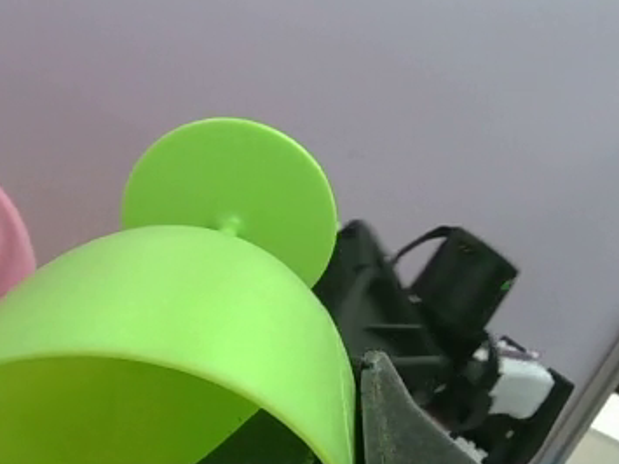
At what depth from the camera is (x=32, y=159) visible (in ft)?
3.108

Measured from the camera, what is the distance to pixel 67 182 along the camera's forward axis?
3.118ft

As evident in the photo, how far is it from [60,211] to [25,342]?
3.056ft

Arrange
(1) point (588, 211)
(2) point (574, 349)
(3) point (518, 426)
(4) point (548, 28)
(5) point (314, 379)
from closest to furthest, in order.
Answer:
(5) point (314, 379), (3) point (518, 426), (4) point (548, 28), (1) point (588, 211), (2) point (574, 349)

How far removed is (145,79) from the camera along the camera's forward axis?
2.930ft

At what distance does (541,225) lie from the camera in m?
0.874

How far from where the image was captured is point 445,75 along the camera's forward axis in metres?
0.836

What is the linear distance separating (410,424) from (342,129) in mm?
798

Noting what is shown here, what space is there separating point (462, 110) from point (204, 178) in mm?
667

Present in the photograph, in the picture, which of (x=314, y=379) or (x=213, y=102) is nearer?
(x=314, y=379)

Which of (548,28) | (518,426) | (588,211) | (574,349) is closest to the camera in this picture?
(518,426)

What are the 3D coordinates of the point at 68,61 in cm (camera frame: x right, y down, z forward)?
(-30.6, -21.6, 90.0)

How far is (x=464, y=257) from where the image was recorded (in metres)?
0.441

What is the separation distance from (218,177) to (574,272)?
2.503 ft

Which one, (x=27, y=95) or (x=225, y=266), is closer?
(x=225, y=266)

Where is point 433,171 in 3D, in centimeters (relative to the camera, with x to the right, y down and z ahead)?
(16.0, -7.7, 87.4)

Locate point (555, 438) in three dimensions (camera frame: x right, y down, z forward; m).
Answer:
(0.355, 0.298, 0.946)

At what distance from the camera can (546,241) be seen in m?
0.879

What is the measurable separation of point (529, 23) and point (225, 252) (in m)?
0.773

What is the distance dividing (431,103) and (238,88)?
244 mm

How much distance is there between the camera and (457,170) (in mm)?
868

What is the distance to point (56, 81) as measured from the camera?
91.0 cm

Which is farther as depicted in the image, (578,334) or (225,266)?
(578,334)
